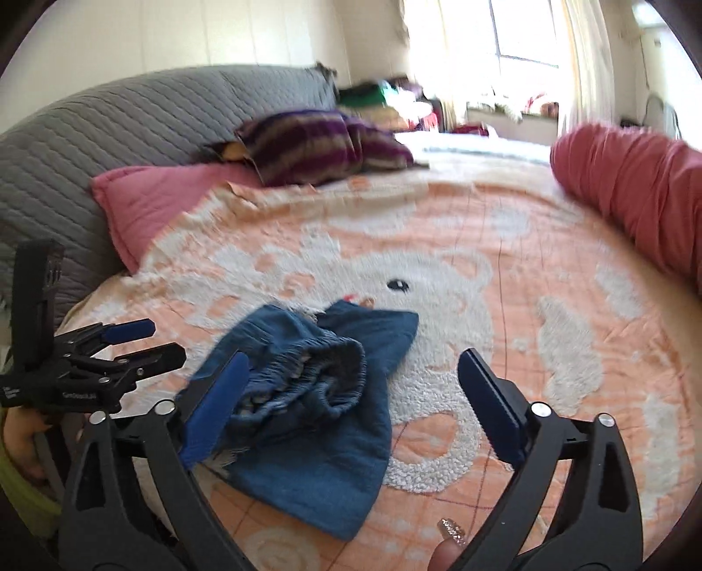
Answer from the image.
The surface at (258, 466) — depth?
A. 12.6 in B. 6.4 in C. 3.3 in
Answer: B
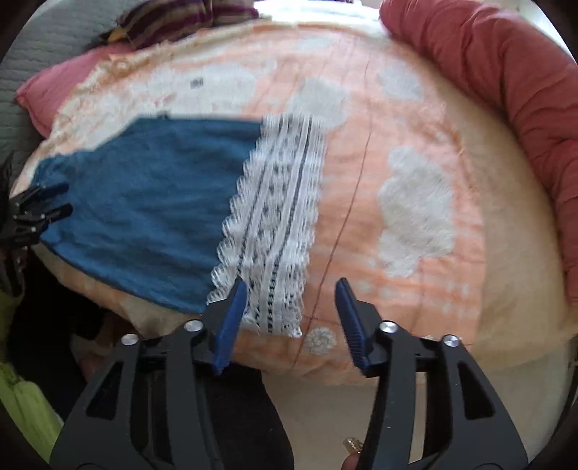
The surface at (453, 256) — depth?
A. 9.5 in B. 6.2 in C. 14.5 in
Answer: B
